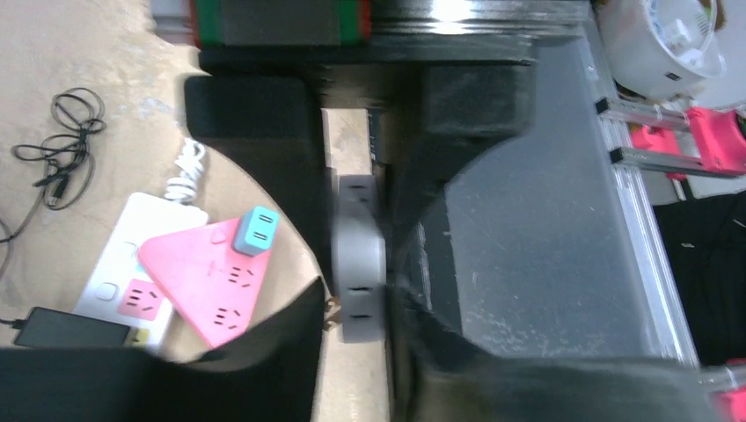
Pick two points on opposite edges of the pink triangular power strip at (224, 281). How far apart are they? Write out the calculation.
True size ≈ 10.4 cm
Endpoints: (179, 232), (252, 311)
Size in the image = √((252 - 179)² + (311 - 232)²) = 108 px
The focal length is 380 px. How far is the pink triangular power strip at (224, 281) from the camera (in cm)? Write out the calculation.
Distance = focal length · true size / size in the image = 380 · 10.4 / 108 = 36.6 cm
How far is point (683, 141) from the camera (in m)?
0.89
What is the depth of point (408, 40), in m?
0.06
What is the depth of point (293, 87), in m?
0.06
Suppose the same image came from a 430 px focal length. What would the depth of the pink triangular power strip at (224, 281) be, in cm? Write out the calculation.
Distance = focal length · true size / size in the image = 430 · 10.4 / 108 = 41.4 cm
